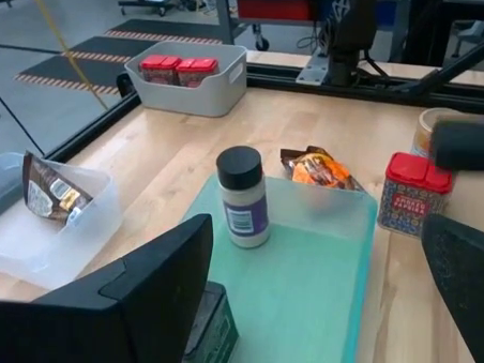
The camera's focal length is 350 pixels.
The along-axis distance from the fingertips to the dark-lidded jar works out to 22 cm.
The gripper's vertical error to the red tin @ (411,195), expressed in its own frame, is 9 cm down.
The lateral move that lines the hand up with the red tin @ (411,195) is 12 cm right.
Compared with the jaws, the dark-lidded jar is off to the left.
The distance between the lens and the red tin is 36 cm.
